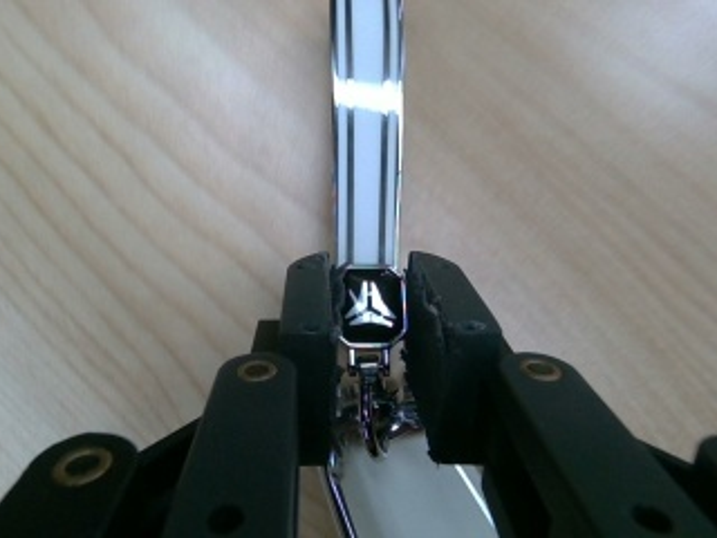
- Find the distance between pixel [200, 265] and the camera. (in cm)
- 12.0 cm
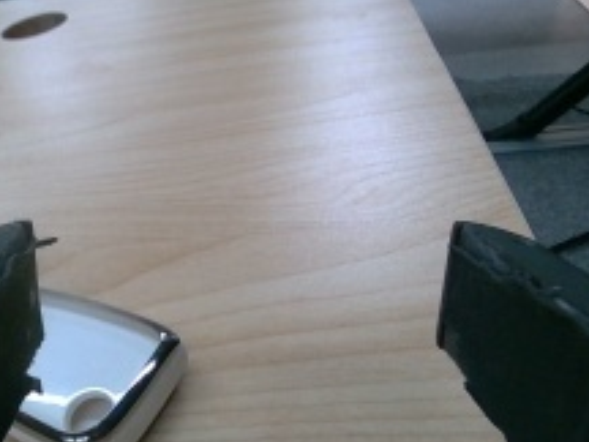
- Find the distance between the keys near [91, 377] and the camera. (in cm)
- 13.7 cm
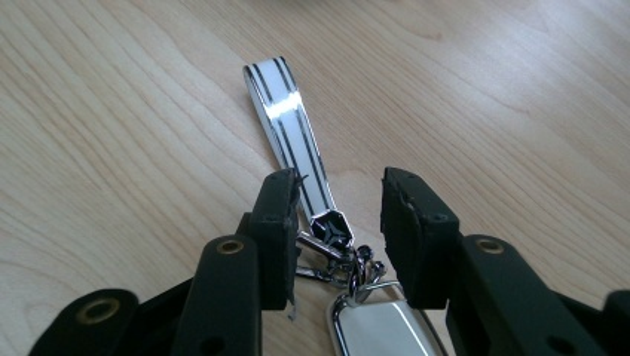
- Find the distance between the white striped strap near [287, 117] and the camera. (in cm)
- 13.5 cm
